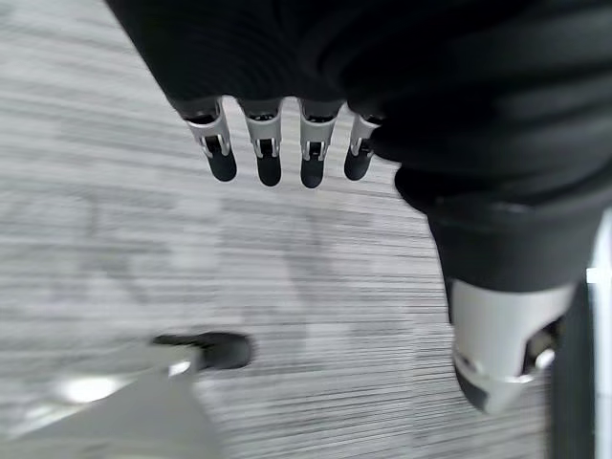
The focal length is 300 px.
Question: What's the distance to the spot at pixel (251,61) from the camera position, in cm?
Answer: 7.4 centimeters.

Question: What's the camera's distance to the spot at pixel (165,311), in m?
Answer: 0.555 meters.

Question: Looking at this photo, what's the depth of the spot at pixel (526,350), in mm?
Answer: 65 millimeters.

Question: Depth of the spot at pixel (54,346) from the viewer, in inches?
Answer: 19.5 inches.

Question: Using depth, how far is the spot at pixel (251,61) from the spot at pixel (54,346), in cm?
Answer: 63.0 centimeters.

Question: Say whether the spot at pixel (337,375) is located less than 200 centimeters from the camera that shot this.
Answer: Yes.

